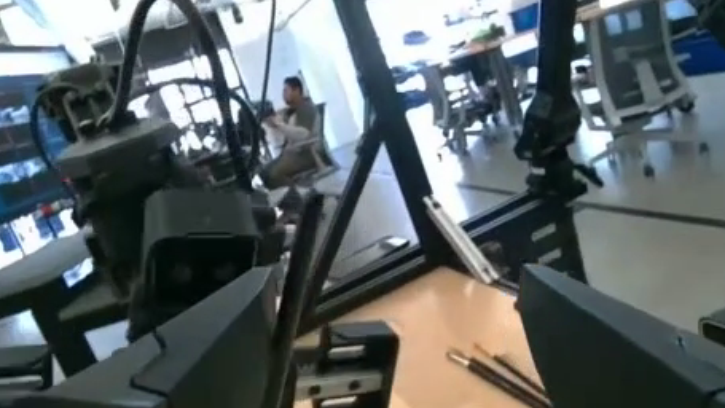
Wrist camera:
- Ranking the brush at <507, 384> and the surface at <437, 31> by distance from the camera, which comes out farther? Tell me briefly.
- My answer is the surface at <437, 31>.
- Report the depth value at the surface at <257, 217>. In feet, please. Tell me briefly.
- About 0.8 ft.
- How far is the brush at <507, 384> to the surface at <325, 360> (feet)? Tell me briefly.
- Estimated: 0.9 ft.
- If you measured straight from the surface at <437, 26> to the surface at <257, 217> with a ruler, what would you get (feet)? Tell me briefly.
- ~18.2 ft
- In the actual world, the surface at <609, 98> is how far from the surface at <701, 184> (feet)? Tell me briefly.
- 2.8 ft or so.
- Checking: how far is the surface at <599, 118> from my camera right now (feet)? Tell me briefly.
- Somewhere near 11.8 ft.
